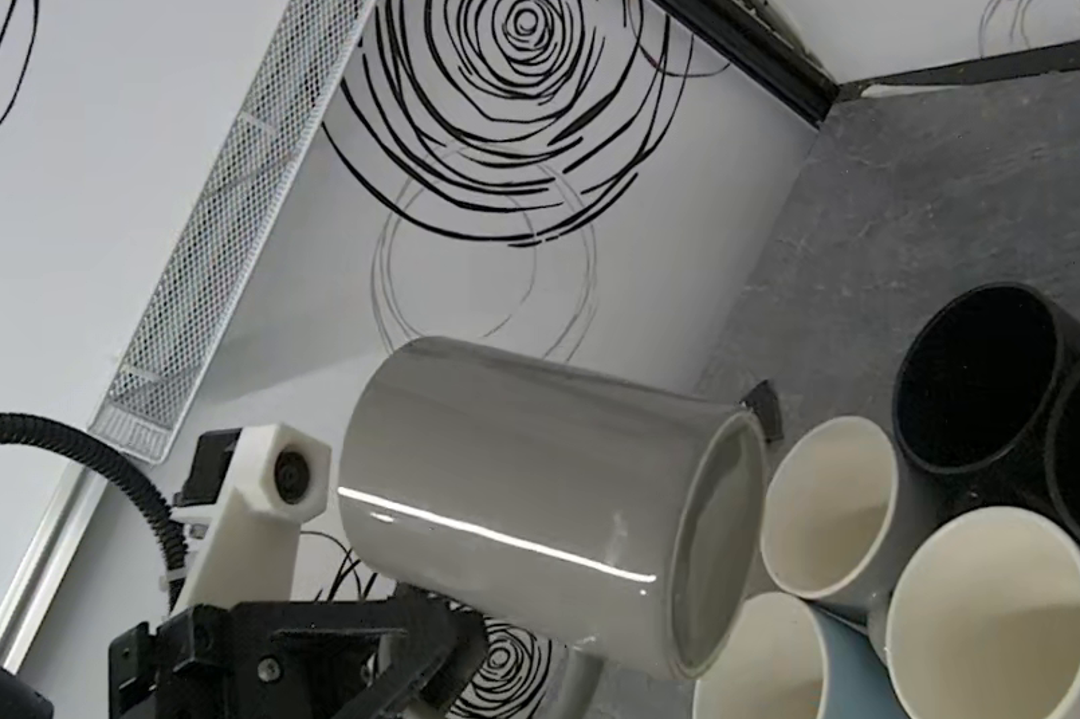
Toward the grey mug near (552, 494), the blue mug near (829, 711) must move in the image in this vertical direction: up.
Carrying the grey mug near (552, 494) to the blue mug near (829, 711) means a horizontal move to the right in the frame.
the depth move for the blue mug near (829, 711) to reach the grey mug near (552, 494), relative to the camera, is closer
